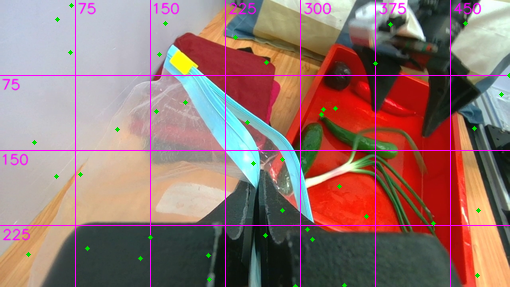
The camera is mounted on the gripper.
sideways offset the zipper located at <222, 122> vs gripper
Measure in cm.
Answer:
1.7 cm to the left
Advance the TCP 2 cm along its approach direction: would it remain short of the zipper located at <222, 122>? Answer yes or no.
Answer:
No
